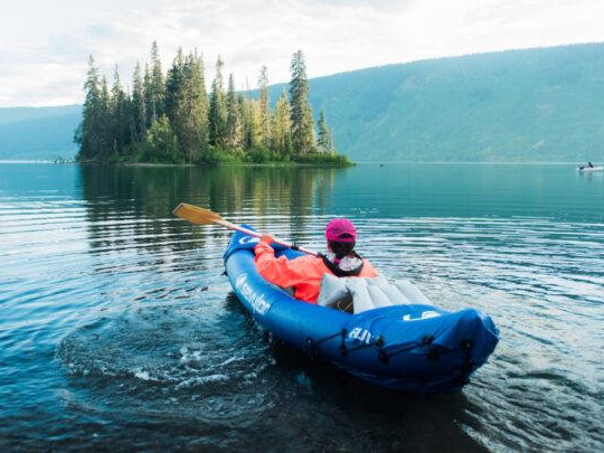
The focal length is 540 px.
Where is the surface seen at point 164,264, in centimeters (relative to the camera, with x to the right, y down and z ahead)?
(-334, 93, 1294)

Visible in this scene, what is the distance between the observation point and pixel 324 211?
2455 centimetres

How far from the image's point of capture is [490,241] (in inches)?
666

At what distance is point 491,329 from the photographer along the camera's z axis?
5.27 meters

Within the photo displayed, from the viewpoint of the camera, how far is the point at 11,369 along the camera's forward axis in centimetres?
677

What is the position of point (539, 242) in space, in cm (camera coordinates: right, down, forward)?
(722, 48, 1685)

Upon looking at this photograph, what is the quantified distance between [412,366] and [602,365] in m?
3.18

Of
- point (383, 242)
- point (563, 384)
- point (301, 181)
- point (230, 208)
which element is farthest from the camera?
point (301, 181)

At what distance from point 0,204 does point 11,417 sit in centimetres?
2397

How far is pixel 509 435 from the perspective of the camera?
219 inches

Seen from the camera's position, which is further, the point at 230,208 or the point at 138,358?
the point at 230,208

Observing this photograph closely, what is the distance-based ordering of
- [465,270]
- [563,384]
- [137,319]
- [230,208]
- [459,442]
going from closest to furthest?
1. [459,442]
2. [563,384]
3. [137,319]
4. [465,270]
5. [230,208]

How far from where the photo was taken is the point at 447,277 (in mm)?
11937

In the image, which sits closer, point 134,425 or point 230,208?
point 134,425

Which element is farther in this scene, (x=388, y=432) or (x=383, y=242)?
(x=383, y=242)

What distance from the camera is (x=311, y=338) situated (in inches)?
272

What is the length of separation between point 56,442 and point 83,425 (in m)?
0.34

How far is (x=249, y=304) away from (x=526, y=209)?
21.8m

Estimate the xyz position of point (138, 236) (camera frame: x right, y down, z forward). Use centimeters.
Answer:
(-519, 32, 1678)

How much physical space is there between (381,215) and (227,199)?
371 inches

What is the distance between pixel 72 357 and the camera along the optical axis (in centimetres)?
717

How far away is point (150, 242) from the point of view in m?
15.9

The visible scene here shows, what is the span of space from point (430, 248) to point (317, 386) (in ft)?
31.2
